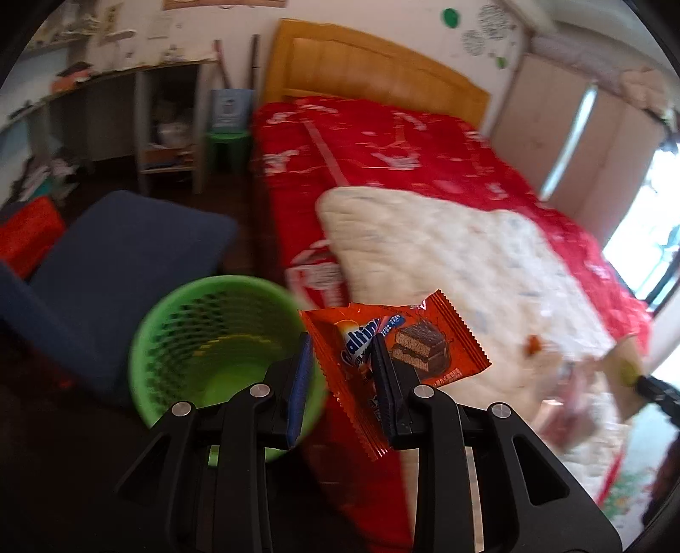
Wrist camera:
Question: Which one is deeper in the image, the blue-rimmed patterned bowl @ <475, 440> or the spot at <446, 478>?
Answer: blue-rimmed patterned bowl not visible

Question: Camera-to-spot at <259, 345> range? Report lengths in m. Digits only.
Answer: 0.497

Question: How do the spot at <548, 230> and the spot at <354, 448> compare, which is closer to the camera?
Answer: spot at <354, 448>

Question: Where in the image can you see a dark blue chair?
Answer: <123, 255>

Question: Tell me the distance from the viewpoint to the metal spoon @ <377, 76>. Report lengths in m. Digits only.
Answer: no metal spoon in this image

